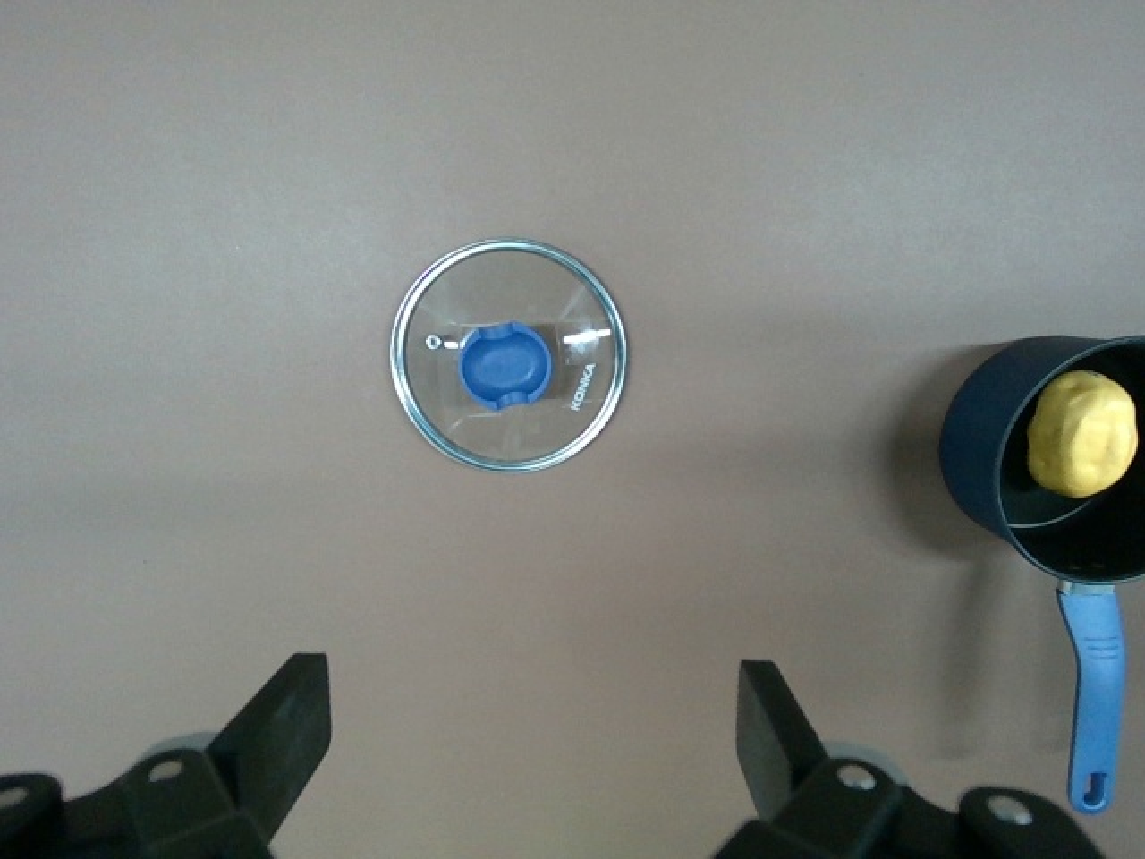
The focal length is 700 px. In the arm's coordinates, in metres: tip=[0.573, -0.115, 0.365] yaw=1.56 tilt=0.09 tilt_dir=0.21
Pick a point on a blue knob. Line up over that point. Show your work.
Blue knob: pixel (507, 358)
Where the gripper would land: (555, 434)
Error right in the image ~ -0.030 m
Error up in the image ~ 0.062 m
Image right, in the arm's axes = (cos(yaw), sin(yaw)) = (cos(1.56), sin(1.56)) = (0.011, 1.000)
Image up, in the arm's axes = (-sin(yaw), cos(yaw)) = (-1.000, 0.011)
Move = error right * image right + error up * image up = -0.030 * (0.011, 1.000) + 0.062 * (-1.000, 0.011) = (-0.062, -0.029) m
New position = tip + move = (0.573, -0.115) + (-0.062, -0.029) = (0.511, -0.144) m
Length of the move = sqrt((-0.062)**2 + (-0.029)**2) = 0.068 m
Already lined up (within 0.02 m)? 0.068 >= 0.02, so no
